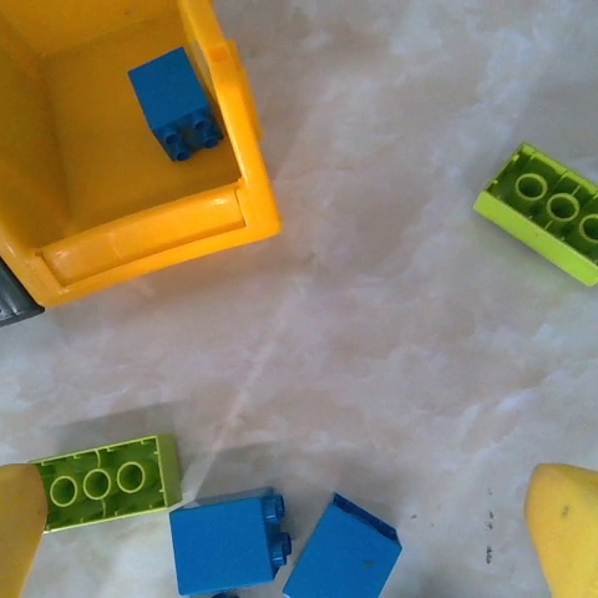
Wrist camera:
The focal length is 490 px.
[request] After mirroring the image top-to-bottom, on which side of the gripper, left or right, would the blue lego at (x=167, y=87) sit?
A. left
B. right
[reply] A
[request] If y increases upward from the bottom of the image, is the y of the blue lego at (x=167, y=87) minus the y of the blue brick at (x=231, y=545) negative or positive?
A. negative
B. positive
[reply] B
